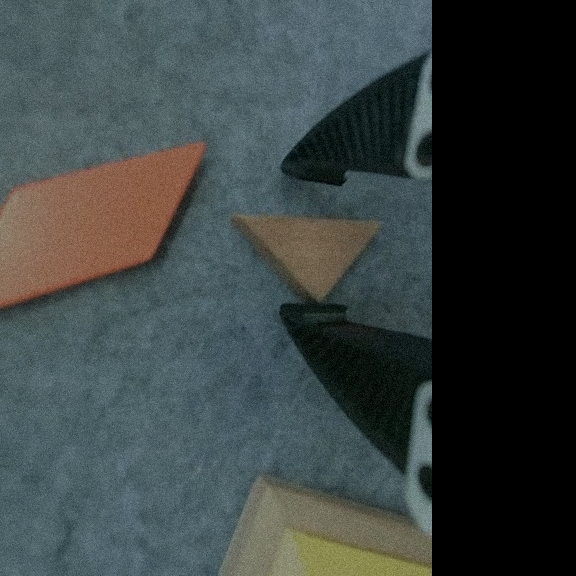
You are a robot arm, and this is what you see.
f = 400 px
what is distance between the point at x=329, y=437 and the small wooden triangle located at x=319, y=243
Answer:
About 2.4 in
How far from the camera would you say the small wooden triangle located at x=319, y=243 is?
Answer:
About 4.6 in
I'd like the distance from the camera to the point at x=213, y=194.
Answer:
About 4.6 in
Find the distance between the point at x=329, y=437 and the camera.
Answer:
About 5.0 in
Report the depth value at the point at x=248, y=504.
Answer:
About 4.6 in
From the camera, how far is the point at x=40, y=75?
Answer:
About 4.1 in
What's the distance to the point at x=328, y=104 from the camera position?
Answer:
About 5.1 in
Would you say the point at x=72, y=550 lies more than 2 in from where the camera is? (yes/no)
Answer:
Yes
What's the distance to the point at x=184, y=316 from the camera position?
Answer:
About 4.5 in
